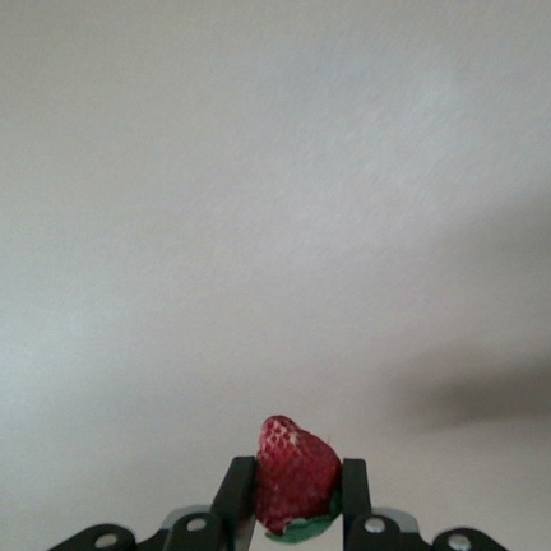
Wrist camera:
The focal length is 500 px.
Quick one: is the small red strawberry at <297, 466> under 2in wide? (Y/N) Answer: Y
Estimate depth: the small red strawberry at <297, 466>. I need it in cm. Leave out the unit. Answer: 14.2
